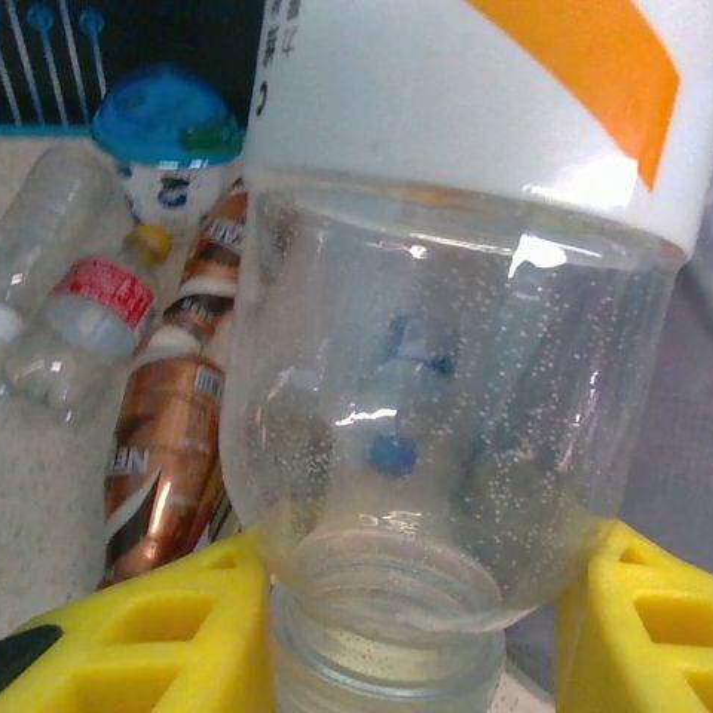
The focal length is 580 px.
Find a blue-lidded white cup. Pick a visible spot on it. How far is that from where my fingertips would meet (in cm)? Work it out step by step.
Where the fingertips would meet: at (419, 568), depth: about 9.3 cm
Blue-lidded white cup: at (171, 137), depth: about 39.7 cm
Forward = object depth - fingertip depth = 39.7 - 9.3 = 30.4 cm
Right of the fingertips: about -16.7 cm
Down from the fingertips: about -18.5 cm
Total distance = sqrt(forward^2 + right^2 + down^2) = sqrt(30.4^2 + (-16.7)^2 + (-18.5)^2) = 39.3 cm
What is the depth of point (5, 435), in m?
0.350
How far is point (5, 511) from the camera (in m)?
0.327
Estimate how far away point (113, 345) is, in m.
0.358
